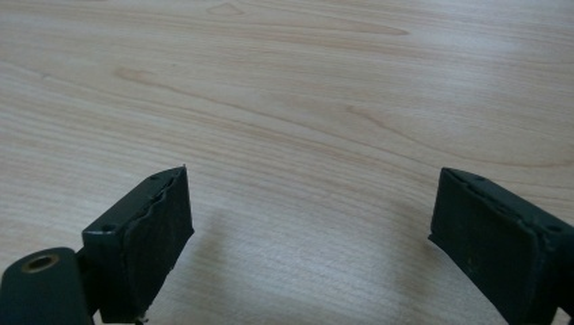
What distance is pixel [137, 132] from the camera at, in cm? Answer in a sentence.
Pixel [137, 132] has a depth from the camera of 13.0 cm.
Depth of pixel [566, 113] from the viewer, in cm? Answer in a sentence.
The distance between the lens and pixel [566, 113] is 13.1 cm.
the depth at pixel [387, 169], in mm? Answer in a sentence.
The z-distance from the camera to pixel [387, 169] is 119 mm.
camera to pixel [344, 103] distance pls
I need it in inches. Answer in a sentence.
The camera sees pixel [344, 103] at a depth of 5.3 in.
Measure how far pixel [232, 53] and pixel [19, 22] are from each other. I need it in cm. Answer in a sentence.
The direct distance between pixel [232, 53] and pixel [19, 22] works out to 12.6 cm.
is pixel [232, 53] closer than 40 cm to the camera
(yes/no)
yes
